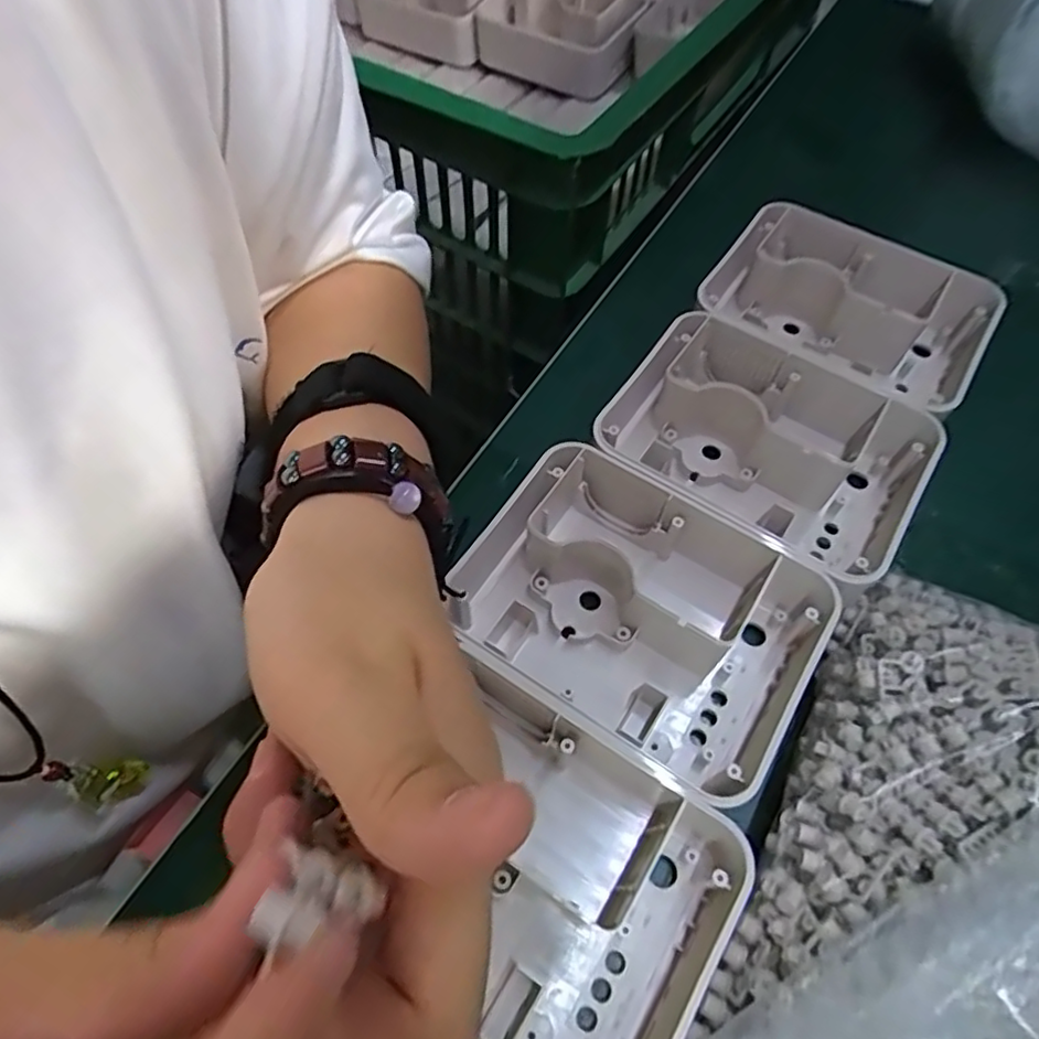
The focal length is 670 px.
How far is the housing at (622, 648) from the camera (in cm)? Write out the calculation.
Edges: (499, 512), (794, 711)
Physical size ≈ 14.2 cm
Apparent size = √((794 - 499)² + (711 - 512)²) = 356 px
Depth = focal length · physical size / apparent size = 670 · 14.2 / 356 = 26.7 cm
